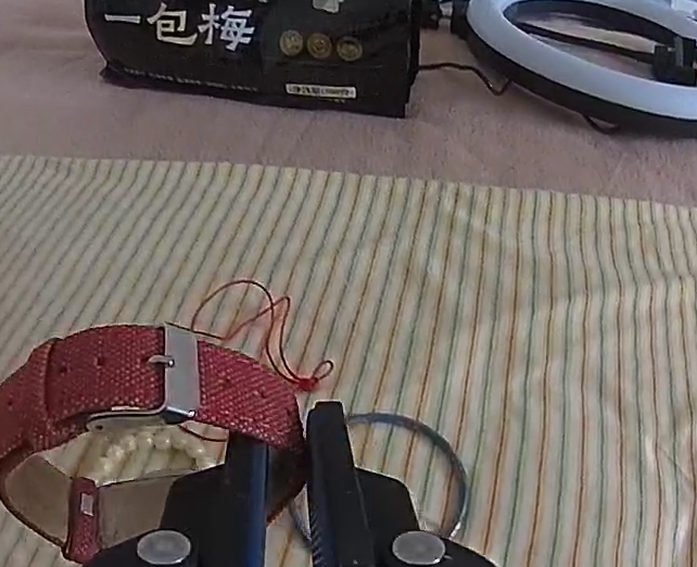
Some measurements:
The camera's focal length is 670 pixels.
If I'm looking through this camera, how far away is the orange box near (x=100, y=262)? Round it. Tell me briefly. I don't see any orange box in this image.
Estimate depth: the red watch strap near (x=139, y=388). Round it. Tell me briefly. 10 centimeters.
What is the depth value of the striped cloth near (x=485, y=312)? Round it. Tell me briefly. 32 centimeters or so.
